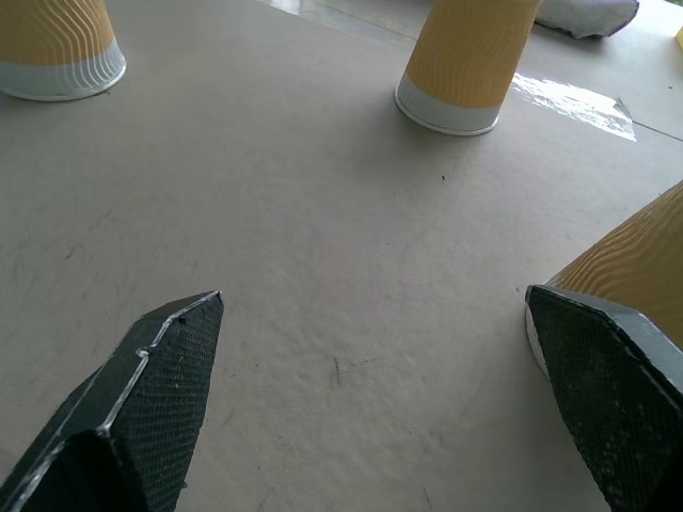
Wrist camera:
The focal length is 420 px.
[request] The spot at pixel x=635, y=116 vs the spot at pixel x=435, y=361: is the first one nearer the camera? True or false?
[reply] False.
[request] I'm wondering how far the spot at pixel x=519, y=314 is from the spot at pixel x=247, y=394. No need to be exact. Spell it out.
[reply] Five inches.
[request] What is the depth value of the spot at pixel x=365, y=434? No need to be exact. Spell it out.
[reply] Five inches.
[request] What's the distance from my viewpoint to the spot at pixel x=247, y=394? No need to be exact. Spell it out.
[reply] Six inches.
